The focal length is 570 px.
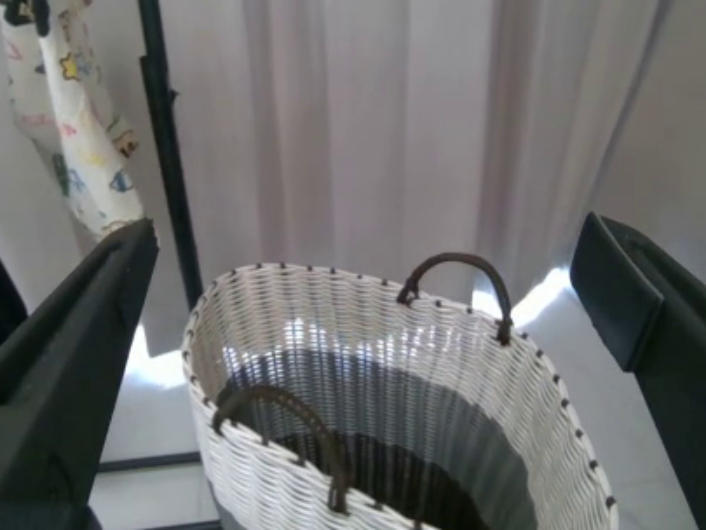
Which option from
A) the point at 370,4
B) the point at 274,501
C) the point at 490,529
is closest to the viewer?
the point at 274,501

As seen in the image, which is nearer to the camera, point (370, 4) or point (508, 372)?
point (508, 372)

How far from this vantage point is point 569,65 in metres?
1.182

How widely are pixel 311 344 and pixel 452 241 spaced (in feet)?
2.155

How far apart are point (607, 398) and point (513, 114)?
0.613m

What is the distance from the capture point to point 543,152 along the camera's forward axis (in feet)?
4.260

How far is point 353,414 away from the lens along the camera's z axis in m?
0.835

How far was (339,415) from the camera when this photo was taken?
2.768 feet

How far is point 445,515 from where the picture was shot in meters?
0.790

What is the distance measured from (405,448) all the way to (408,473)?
0.039m

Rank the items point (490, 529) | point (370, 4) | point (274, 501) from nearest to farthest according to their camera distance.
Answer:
point (274, 501)
point (490, 529)
point (370, 4)

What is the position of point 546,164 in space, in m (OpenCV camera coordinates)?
(0.444, -0.233, 1.321)

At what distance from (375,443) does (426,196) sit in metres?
0.621

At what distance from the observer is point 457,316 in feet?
2.259

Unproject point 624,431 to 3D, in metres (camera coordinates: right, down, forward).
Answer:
(0.504, 0.309, 1.081)

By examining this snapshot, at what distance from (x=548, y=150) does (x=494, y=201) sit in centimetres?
16.4

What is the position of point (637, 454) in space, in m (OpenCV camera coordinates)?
(0.503, 0.336, 1.034)

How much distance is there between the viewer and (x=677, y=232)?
1164 mm

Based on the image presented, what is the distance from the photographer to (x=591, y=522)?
48.6 centimetres

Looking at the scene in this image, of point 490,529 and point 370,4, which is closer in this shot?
point 490,529

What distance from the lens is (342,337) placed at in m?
0.780

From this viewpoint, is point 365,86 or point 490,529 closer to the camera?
point 490,529

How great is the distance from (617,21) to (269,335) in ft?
3.120
